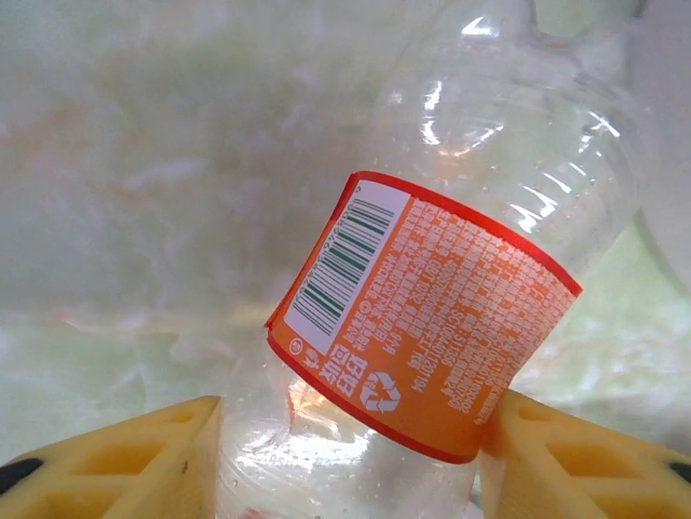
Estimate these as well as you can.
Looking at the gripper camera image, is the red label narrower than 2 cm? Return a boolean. false
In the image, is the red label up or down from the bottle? up
